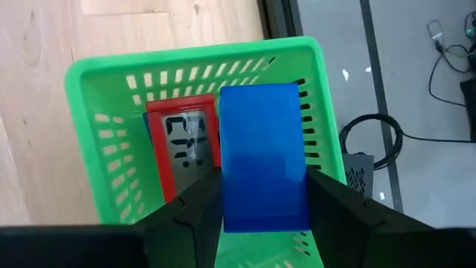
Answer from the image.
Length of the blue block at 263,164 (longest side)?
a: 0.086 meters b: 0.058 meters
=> b
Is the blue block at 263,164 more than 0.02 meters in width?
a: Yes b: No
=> a
